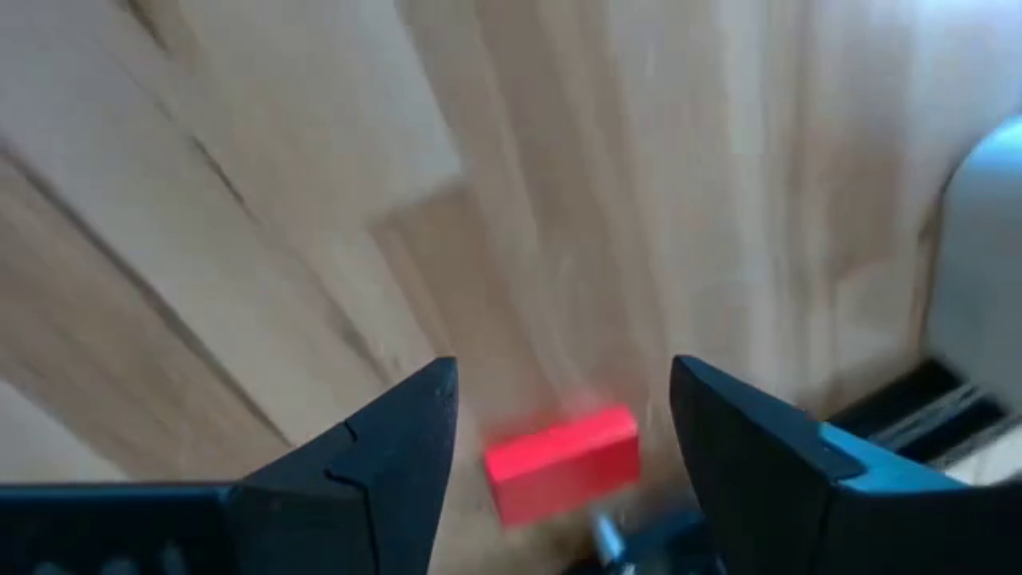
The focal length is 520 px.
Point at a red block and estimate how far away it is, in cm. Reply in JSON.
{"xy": [562, 460], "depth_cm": 19.6}
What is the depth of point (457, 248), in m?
0.160
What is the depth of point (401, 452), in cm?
7.0
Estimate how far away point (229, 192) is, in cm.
13.2
